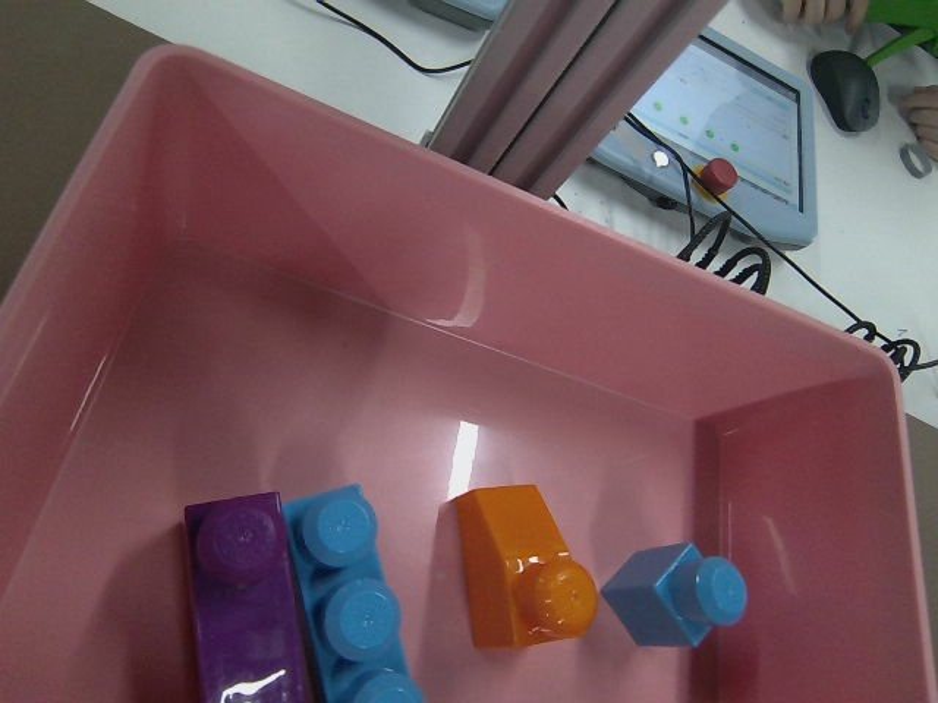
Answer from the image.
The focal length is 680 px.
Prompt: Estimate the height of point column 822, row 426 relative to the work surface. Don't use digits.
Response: One hundred seventy-two millimetres.

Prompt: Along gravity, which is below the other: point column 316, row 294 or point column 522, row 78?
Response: Point column 316, row 294.

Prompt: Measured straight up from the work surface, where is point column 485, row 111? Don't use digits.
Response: One hundred eighty-nine millimetres.

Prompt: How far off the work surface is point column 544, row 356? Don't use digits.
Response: One hundred twenty millimetres.

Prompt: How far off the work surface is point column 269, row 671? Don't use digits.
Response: One hundred fifty millimetres.

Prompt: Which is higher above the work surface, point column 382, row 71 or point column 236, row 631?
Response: Point column 236, row 631.

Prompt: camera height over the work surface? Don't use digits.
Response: Three hundred ninety-eight millimetres.

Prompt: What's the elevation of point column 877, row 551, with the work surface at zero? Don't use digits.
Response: One hundred ninety-four millimetres.

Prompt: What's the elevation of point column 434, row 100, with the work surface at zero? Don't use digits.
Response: Zero millimetres.

